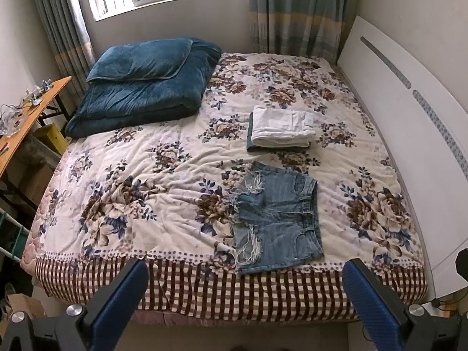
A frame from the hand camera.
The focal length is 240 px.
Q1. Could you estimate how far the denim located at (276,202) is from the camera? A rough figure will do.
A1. 90 cm.

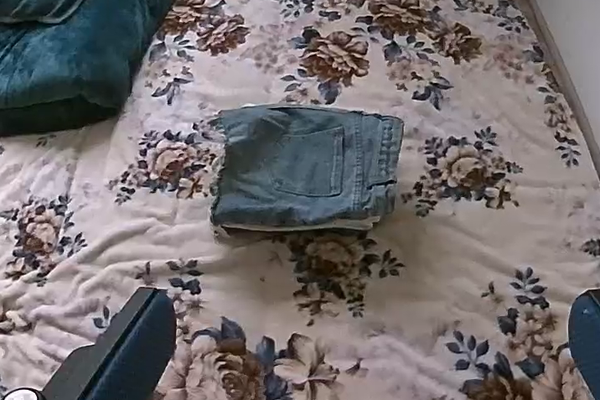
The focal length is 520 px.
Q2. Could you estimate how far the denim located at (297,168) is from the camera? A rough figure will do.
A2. 85 cm.

